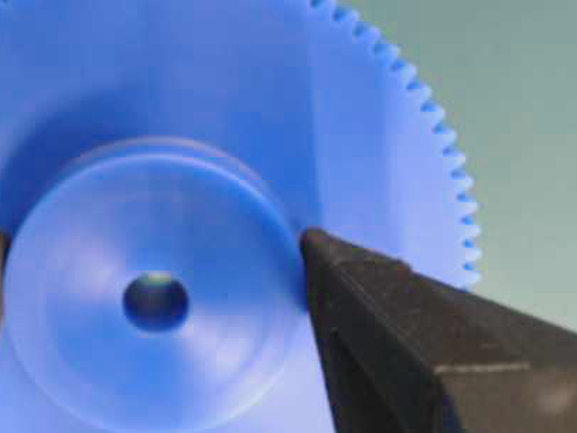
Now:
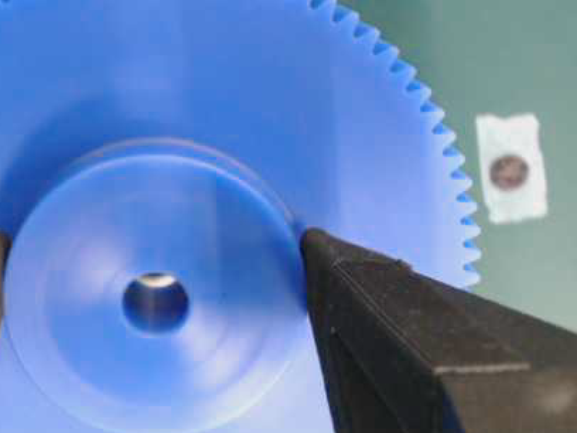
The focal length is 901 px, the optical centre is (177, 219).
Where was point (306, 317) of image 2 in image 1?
moved
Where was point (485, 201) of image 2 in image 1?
hidden
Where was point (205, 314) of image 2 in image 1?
moved
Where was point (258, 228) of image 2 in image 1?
moved
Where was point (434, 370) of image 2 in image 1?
on the gripper
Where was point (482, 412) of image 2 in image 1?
on the gripper
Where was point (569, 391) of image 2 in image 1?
on the gripper
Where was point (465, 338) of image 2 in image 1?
on the gripper
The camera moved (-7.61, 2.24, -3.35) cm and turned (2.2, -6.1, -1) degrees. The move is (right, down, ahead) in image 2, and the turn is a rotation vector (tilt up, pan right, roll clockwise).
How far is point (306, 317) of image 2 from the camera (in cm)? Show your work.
Match in image 1: it moved, so can't triangulate
Estimated depth ≈ 16.0 cm
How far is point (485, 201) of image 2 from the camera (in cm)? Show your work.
Match in image 1: hidden, so can't triangulate
Estimated depth ≈ 26.0 cm
